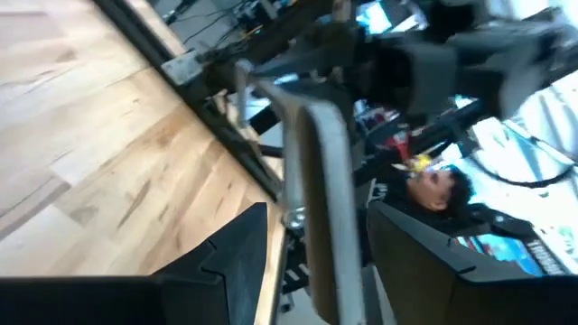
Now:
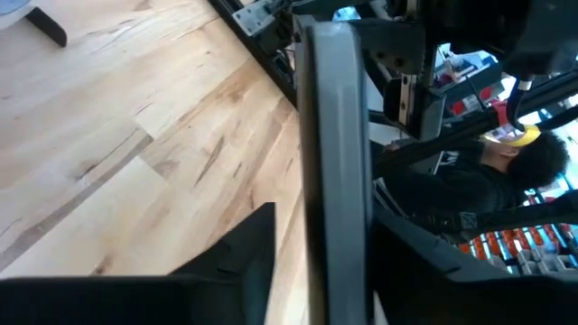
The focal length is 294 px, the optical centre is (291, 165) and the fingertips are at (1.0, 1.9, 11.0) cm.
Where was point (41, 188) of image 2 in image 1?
out of view
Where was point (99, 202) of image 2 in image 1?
[3, 254]
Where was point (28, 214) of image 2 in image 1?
out of view
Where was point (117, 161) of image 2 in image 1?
[27, 210]
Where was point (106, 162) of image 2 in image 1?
[13, 212]
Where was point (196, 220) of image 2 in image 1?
[116, 266]
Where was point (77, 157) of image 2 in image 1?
out of view
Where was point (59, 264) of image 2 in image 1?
out of view
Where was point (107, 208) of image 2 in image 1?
[10, 261]
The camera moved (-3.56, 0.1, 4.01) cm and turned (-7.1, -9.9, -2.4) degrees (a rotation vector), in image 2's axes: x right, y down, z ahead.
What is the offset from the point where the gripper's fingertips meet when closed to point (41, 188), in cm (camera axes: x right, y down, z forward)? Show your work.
Match in image 1: out of view, so can't triangulate
Depth by eye ≈ 24.0 cm
Right of the camera ≈ -20.8 cm
Down from the camera ≈ 1.9 cm
Offset = (right, down, depth) − fingertips = (-20.8, 1.9, 24.0) − (1.0, 1.9, 11.0) = (-21.8, 0.0, 13.0) cm
Would closing now pinch that exact spot? no
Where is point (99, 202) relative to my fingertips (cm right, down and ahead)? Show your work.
Match in image 1: (3, 254)
Lens distortion: small
With the camera's turn undone = (3, 254) rotated by (7.1, 9.9, 2.4) degrees = (92, 197)
Parallax in x = 92 − 99 = -7 px, too small to triangulate
Depth by eye ≈ 27.0 cm
Right of the camera ≈ -17.8 cm
Down from the camera ≈ 3.5 cm
Offset = (right, down, depth) − fingertips = (-17.8, 3.5, 27.0) − (1.0, 1.9, 11.0) = (-18.8, 1.6, 16.0) cm
Would closing now pinch that exact spot? no
